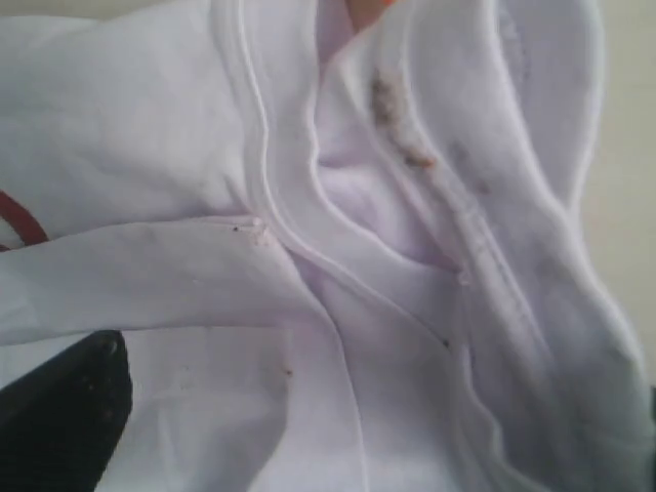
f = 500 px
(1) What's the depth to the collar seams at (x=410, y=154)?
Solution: About 10.8 cm
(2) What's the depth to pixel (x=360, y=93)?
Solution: About 10.7 cm
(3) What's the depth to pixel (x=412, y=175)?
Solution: About 11.0 cm
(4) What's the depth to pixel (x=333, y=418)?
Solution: About 14.8 cm
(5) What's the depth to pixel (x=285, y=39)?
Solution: About 11.0 cm
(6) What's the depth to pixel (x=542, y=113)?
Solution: About 9.9 cm
